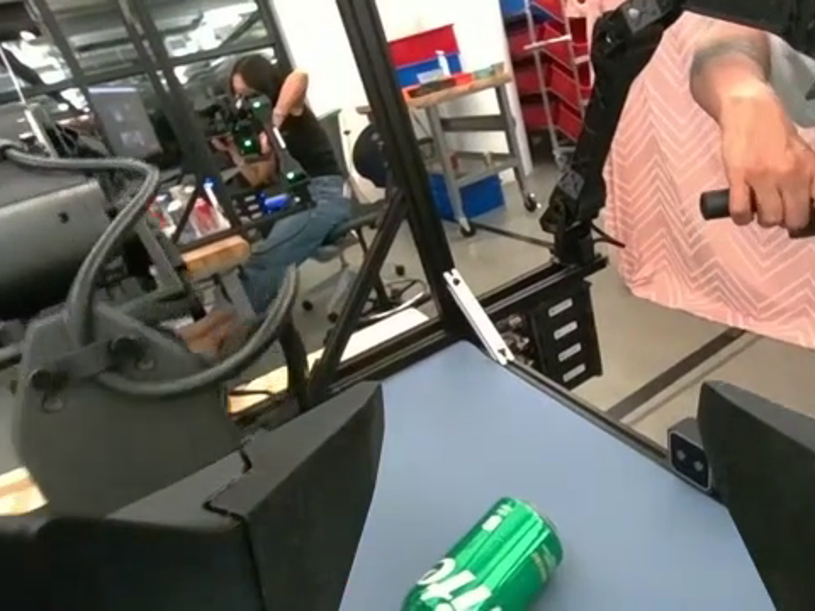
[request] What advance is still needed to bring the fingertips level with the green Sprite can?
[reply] Roughly 0.189 m.
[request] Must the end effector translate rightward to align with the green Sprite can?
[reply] No.
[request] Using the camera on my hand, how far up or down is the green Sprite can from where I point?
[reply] Down by 0.239 m.
